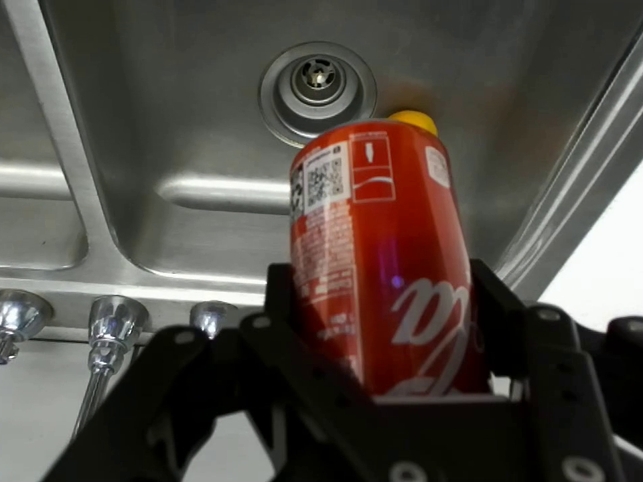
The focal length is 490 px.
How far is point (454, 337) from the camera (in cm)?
12.5
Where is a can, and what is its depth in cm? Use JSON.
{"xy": [380, 221], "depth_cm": 13.8}
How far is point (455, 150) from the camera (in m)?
0.491
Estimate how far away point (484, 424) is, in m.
0.090
